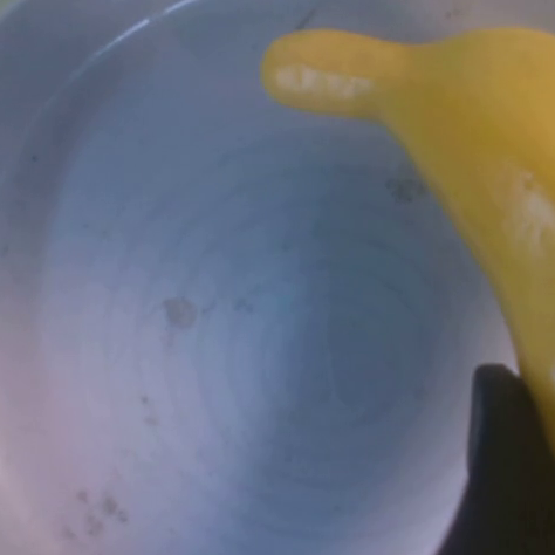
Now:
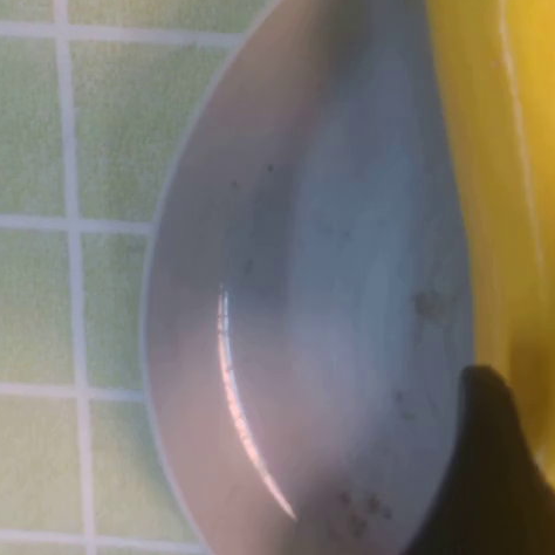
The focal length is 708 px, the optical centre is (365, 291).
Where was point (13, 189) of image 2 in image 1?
out of view
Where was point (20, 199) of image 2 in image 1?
out of view
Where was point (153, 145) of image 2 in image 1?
out of view
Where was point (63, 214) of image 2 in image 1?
out of view
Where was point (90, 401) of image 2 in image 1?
out of view
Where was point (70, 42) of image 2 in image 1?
out of view
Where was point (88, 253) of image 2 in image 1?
out of view
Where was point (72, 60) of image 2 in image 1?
out of view
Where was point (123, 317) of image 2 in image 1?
out of view
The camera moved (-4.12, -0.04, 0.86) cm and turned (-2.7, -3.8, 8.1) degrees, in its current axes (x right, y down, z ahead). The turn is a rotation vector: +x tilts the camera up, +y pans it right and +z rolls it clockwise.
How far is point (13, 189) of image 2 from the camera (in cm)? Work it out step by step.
Same point in image 1: out of view, so can't triangulate
Depth by eye: about 16.0 cm
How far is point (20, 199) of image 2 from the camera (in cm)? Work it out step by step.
Same point in image 1: out of view, so can't triangulate
Depth by eye: about 16.1 cm
